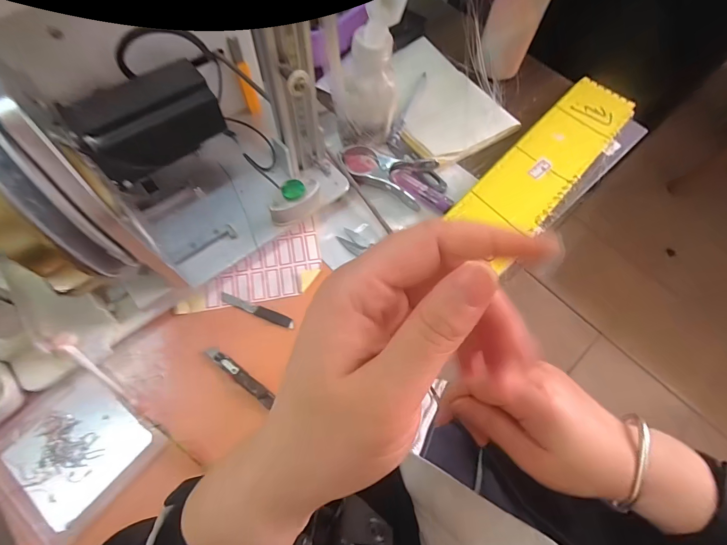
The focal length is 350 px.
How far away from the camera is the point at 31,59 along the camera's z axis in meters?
0.26

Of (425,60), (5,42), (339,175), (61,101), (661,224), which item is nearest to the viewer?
(5,42)

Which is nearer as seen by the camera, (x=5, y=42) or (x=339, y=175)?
(x=5, y=42)

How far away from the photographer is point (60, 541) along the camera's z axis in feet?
0.88

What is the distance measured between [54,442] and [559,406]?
0.39 m

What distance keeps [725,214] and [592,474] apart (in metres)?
1.55

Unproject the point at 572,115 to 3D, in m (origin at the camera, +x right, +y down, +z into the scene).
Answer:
(0.264, -0.200, 0.443)

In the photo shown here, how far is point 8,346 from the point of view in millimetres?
300

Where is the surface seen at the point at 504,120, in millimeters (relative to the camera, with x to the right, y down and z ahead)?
(182, -197, 451)

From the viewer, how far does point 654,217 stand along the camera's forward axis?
1381 millimetres

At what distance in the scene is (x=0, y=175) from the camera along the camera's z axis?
168 millimetres

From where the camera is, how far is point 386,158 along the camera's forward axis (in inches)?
16.09

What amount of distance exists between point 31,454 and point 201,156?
12.37 inches

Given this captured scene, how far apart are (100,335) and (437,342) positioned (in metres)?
0.32

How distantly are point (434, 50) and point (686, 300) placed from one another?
157.3 cm

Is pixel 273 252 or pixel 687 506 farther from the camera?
pixel 273 252

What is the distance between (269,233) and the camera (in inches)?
14.28

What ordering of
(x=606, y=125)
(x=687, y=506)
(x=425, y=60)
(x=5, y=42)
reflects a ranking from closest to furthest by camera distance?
(x=687, y=506), (x=5, y=42), (x=606, y=125), (x=425, y=60)

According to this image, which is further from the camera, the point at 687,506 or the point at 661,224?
the point at 661,224

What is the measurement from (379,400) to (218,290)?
283 millimetres

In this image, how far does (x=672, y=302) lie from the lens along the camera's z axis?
4.760ft

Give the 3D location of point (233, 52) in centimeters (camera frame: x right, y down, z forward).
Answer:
(-13.5, -22.9, 36.3)

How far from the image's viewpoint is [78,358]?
0.29 m
